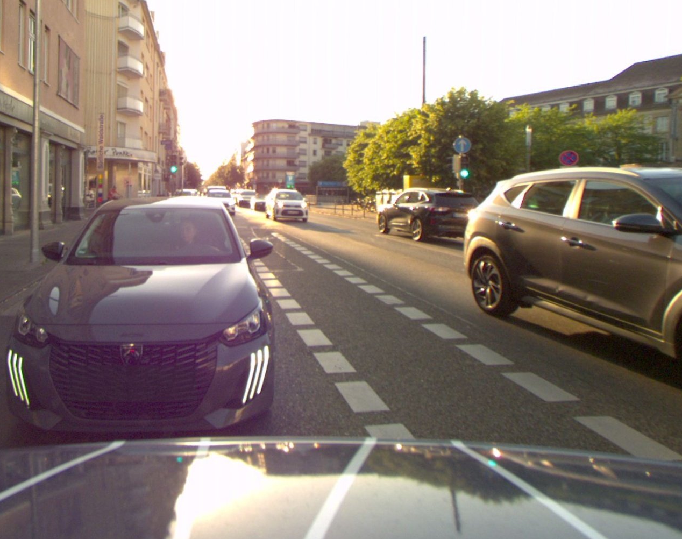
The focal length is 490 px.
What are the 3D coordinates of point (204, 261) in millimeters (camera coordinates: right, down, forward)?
(-1322, -58, 4604)

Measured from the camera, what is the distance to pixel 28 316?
9.01 feet

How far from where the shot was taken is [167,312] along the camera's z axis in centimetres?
293

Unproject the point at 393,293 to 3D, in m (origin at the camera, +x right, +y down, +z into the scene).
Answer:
(0.70, 0.33, 8.09)

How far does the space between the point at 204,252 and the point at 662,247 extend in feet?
11.5

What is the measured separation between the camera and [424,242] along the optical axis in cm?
1532

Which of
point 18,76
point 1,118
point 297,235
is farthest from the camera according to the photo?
point 297,235

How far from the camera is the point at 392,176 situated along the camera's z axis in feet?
119

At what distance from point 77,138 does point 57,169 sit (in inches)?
80.1

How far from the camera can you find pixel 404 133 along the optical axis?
31.9m

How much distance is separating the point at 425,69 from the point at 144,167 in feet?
79.2

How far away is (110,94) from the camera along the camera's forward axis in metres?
32.5

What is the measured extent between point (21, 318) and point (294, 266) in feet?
25.7

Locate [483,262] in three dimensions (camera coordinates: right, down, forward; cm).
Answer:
(158, -12, 657)

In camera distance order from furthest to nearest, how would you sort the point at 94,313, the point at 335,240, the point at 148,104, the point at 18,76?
the point at 148,104 > the point at 335,240 > the point at 18,76 > the point at 94,313

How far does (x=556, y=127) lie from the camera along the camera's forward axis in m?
86.9

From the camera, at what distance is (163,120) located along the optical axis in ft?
186

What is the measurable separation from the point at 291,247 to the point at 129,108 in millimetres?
29352

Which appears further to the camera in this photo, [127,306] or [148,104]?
[148,104]

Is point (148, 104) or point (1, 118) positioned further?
point (148, 104)

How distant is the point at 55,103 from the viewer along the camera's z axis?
1439 cm

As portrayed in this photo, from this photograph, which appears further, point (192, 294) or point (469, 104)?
point (469, 104)

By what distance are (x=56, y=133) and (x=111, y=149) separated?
18.0 meters
